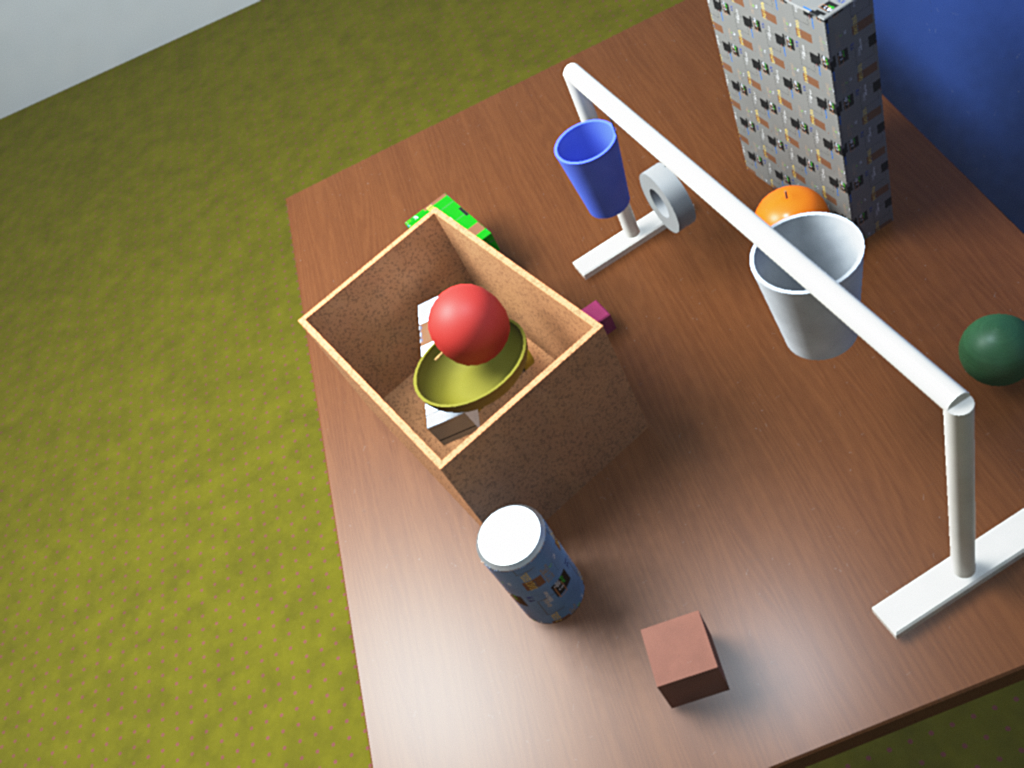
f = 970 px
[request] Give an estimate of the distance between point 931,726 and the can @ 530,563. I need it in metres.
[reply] Roughly 0.80 metres.
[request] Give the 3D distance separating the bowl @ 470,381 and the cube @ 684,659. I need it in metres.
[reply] Roughly 0.36 metres.
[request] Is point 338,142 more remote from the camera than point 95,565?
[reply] Yes.
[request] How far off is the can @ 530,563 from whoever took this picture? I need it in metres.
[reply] Roughly 0.84 metres.
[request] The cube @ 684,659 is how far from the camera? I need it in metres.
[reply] Roughly 0.80 metres.
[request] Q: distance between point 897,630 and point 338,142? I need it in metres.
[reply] Roughly 2.31 metres.
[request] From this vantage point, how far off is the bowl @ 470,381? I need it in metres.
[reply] Roughly 1.00 metres.
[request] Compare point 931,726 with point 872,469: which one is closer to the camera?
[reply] Point 872,469.
